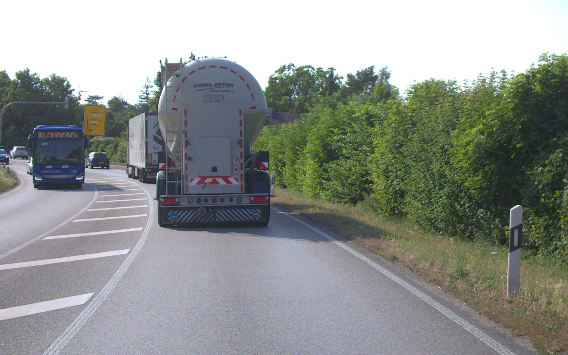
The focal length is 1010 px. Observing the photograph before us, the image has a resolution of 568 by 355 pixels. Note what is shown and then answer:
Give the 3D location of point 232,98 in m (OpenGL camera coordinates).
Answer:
(-1.10, 1.65, -22.25)

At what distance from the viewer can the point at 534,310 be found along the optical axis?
9.83 metres

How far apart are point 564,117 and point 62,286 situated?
9.37 meters

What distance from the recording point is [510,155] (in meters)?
17.7

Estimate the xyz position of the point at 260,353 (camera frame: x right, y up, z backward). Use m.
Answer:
(-0.17, -1.40, -7.98)

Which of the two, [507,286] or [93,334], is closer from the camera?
[93,334]

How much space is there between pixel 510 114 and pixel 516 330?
9212 mm

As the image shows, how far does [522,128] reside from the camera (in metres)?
17.4

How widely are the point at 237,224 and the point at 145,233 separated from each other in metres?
3.45

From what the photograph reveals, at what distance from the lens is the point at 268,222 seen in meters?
22.0

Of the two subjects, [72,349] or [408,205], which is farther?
[408,205]

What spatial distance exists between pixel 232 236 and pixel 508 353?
1197 centimetres

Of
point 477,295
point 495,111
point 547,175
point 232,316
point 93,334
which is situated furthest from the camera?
point 495,111

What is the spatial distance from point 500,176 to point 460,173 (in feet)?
6.56

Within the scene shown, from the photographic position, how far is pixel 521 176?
17.5 metres

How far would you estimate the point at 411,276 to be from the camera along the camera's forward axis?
13.5 metres

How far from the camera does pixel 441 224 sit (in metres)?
21.1

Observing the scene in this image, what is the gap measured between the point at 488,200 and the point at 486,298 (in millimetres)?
8151

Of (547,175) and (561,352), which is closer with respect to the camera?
(561,352)

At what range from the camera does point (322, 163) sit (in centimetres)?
3647

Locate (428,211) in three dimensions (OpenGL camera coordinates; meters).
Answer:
(3.26, -0.82, -22.51)

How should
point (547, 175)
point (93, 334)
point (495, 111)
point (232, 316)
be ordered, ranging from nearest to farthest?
point (93, 334)
point (232, 316)
point (547, 175)
point (495, 111)

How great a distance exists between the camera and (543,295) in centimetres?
1107
